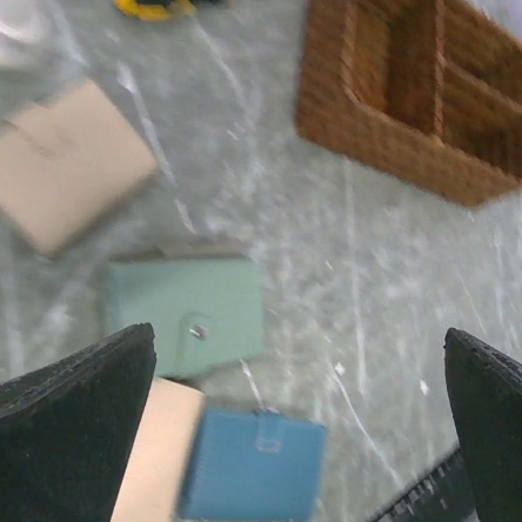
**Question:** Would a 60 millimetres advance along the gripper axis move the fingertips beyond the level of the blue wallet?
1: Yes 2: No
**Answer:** 1

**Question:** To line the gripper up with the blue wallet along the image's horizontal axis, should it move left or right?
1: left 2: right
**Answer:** 1

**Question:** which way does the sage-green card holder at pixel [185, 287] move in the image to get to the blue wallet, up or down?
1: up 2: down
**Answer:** 2

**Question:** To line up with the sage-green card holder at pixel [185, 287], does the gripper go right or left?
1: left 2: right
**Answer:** 1

